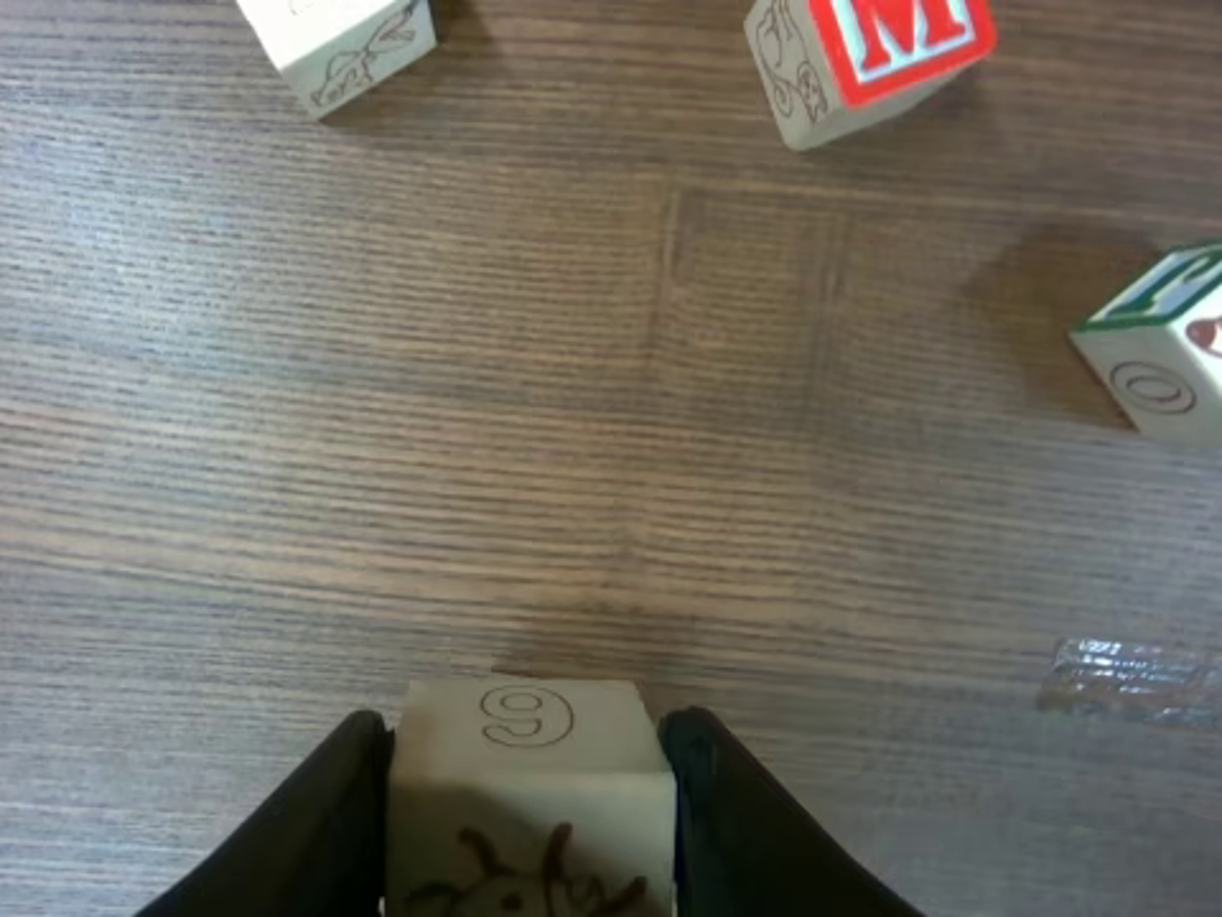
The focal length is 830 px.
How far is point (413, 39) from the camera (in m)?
0.16
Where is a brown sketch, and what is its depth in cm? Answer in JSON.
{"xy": [347, 75], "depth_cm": 16.3}
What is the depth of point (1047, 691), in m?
0.19
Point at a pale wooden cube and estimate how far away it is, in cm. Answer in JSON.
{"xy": [535, 793], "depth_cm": 7.8}
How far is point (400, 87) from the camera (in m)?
0.18
